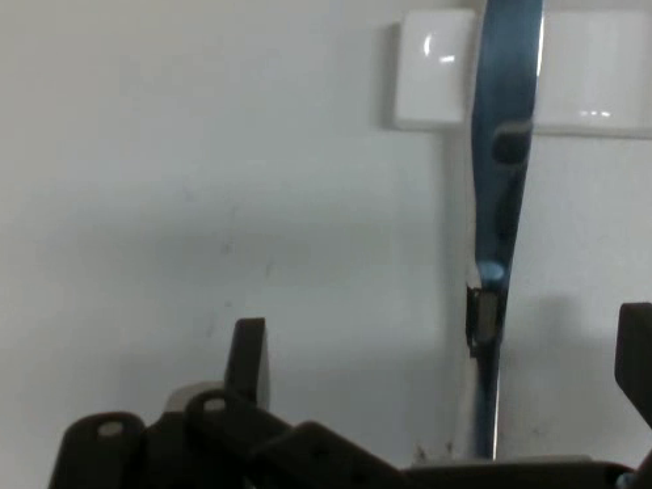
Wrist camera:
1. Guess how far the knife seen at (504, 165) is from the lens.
213 mm
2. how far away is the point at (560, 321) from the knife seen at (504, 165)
51 mm
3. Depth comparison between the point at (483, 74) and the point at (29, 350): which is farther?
The point at (29, 350)
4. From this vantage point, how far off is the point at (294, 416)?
245 mm
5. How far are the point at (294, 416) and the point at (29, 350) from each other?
90 mm
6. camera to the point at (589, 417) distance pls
230 mm
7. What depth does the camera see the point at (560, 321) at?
231 mm
